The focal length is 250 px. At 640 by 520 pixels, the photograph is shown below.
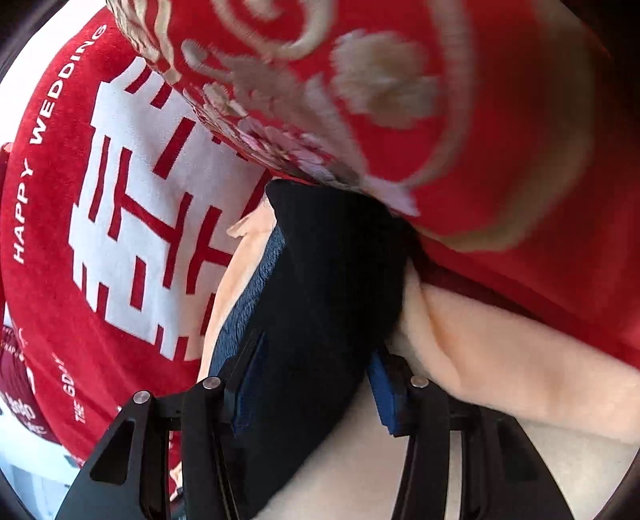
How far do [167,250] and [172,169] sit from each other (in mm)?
99

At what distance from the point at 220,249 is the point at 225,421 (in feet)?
0.925

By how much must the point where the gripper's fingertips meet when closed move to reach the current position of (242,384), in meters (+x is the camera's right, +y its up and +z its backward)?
(-0.026, -0.002, 0.054)

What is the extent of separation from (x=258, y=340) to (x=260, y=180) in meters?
0.254

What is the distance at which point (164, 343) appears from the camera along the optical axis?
0.315 m

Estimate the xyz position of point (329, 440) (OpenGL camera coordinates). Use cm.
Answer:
(0.9, -10.1, -12.4)

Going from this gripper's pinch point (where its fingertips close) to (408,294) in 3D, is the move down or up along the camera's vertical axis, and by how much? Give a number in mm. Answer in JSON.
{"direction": "up", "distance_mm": 28}

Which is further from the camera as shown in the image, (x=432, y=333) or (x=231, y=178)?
(x=231, y=178)

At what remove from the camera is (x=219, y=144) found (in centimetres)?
25.4

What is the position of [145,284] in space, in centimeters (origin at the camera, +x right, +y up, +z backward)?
(-22.6, -1.6, -27.5)

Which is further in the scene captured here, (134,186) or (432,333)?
(134,186)

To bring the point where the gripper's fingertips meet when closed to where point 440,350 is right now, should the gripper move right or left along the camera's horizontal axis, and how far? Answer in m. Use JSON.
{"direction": "right", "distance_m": 0.045}

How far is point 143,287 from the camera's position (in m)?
0.276

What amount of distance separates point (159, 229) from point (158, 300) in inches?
3.91

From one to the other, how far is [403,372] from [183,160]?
0.302 m

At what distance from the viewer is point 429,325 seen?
0.085 m

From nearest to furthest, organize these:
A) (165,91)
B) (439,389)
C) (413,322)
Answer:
(439,389) → (413,322) → (165,91)

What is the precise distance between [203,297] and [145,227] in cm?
13.0

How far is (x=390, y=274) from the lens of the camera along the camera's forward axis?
100mm

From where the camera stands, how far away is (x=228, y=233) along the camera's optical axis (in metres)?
0.306

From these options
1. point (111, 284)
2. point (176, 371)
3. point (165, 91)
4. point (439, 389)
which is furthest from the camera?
point (176, 371)

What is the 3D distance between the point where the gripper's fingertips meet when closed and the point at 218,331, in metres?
0.238

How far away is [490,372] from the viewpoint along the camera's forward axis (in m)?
0.062

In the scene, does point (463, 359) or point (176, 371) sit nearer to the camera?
point (463, 359)

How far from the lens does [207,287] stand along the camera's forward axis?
1.075 ft

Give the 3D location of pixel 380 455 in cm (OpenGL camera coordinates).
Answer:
(3.4, -9.3, -9.7)

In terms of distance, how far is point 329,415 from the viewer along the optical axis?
0.119m
